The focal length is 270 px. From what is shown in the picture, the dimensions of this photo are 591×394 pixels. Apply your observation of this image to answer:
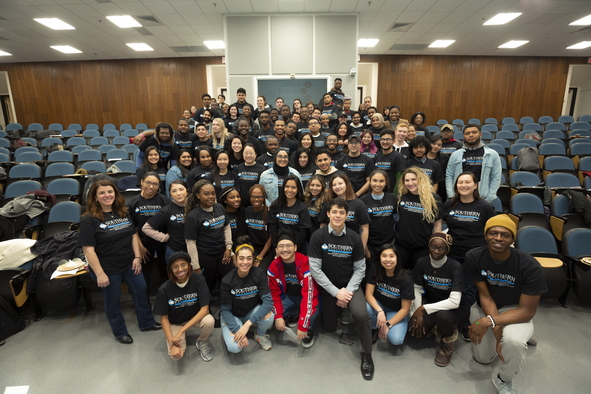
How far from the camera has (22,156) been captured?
236 inches

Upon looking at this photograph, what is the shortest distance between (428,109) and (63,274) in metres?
12.5

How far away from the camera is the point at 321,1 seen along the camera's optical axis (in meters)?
6.28

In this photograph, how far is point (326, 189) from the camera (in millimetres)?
2934

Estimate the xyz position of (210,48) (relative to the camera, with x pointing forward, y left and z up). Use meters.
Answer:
(9.73, 3.01, 5.30)

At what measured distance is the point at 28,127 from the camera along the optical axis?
406 inches

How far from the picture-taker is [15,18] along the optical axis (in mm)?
6977

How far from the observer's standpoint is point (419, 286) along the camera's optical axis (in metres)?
2.46

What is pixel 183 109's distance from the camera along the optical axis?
446 inches

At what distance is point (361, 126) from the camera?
531cm

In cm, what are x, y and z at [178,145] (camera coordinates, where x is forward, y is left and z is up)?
(438, 187, 83)

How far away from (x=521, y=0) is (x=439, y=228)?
7267 mm

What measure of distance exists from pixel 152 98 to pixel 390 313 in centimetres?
1226

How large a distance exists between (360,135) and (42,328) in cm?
508

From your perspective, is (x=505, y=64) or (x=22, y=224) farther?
(x=505, y=64)

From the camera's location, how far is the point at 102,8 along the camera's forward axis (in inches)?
257

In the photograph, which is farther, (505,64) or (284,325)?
(505,64)

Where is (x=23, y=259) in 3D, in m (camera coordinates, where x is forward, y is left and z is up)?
(2.87, 2.86, -0.66)

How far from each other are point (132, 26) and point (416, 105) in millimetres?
10284

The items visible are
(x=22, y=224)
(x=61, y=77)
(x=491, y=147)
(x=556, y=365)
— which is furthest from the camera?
(x=61, y=77)

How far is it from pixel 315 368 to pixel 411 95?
11.5 meters

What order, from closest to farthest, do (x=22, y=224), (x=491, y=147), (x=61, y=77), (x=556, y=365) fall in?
(x=556, y=365) < (x=22, y=224) < (x=491, y=147) < (x=61, y=77)
